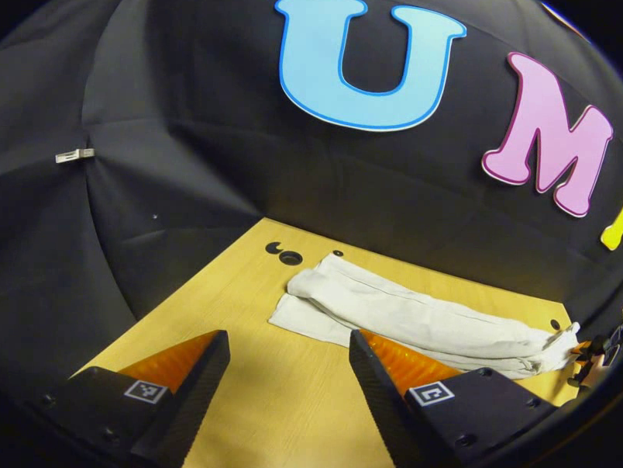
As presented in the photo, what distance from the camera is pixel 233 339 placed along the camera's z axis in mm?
341

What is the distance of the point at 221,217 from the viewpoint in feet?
2.127

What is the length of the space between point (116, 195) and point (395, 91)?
69.1cm

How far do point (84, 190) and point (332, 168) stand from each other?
2.045 feet

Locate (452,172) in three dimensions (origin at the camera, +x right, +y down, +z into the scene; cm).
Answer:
(26.3, -12.3, 39.1)

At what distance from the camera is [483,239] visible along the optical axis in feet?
1.512

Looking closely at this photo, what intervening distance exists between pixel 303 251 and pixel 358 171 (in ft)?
0.823

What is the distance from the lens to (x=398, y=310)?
0.457m

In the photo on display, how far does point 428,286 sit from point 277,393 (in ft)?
1.427

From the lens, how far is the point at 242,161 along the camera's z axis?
53.4 centimetres

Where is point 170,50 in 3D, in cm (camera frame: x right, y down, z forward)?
(-32.3, -48.8, 35.3)

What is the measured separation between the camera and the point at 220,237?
0.682m

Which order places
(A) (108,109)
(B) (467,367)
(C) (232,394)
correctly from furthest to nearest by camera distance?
(A) (108,109), (B) (467,367), (C) (232,394)

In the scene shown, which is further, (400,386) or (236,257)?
(236,257)

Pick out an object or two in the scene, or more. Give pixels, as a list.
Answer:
- wooden table [278, 413]

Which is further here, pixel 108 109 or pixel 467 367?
pixel 108 109

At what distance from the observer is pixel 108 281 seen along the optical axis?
20.72 inches

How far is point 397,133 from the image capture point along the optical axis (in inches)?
14.84
